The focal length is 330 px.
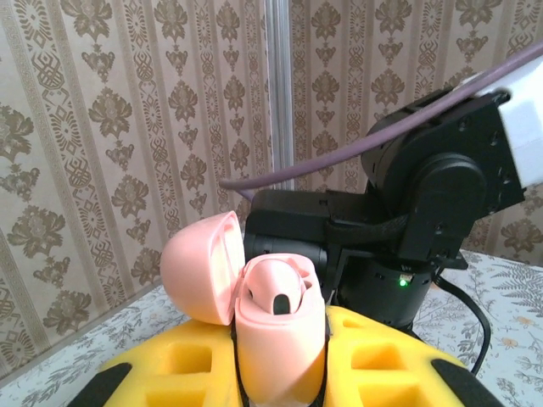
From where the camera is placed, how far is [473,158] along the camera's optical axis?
6.41 inches

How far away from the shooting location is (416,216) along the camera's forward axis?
0.17 metres

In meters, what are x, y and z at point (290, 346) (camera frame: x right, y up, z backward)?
(0.003, -0.028, -0.065)

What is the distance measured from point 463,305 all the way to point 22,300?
0.63 m

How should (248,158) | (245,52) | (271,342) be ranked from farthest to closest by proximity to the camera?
(248,158) → (245,52) → (271,342)

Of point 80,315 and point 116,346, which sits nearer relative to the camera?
point 116,346

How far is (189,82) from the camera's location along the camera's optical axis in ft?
1.97

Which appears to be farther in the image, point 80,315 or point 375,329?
point 80,315

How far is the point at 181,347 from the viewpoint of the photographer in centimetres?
6.8

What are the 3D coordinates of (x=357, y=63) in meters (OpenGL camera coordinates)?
(0.175, 0.297, -0.693)

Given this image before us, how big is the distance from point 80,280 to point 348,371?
1.789 ft

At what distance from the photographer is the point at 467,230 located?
6.50 inches

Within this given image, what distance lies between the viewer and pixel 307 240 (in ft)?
0.66

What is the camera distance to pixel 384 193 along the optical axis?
0.575 ft

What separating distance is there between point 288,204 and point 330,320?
0.423 ft

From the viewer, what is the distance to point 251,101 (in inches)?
29.67

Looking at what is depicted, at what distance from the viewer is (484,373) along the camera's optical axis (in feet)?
1.27

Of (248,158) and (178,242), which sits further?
(248,158)

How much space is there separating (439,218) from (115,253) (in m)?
0.52

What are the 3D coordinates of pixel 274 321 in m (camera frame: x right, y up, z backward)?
(0.000, -0.023, -0.065)

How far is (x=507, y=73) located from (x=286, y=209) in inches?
5.19

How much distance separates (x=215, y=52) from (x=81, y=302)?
50.2 centimetres

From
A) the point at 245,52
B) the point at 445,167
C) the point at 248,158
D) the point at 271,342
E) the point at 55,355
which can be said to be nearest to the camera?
the point at 271,342
